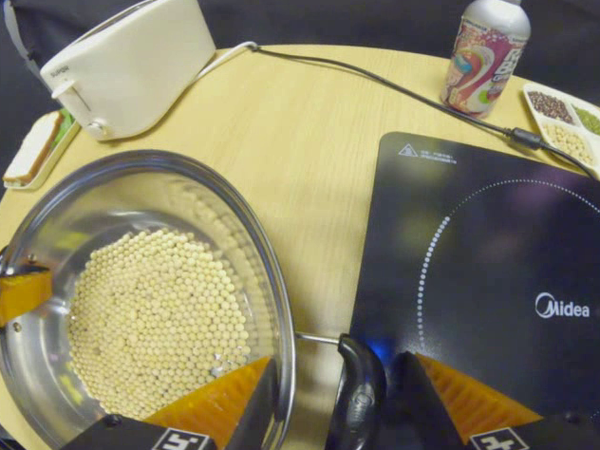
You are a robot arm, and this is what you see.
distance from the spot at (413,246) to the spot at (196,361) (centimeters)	16.5
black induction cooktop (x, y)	(516,278)
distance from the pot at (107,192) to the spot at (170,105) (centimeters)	20.3
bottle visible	yes
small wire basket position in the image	not in the image
